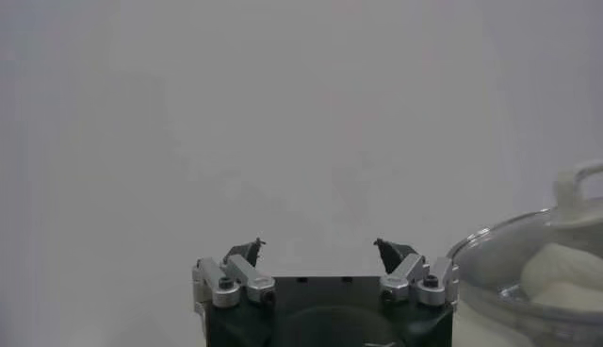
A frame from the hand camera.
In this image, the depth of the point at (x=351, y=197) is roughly 0.550 m.
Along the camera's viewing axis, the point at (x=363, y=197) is 0.550 m out.
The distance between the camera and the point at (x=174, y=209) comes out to 0.542 m.
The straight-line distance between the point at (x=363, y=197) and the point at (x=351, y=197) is 0.020 m.
